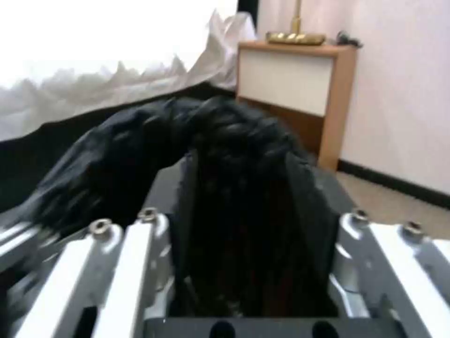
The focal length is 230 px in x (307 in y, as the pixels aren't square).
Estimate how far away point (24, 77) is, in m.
0.464
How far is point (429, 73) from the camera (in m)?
0.850
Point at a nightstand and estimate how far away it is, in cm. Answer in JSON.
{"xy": [300, 83], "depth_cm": 82.3}
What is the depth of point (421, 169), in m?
0.933
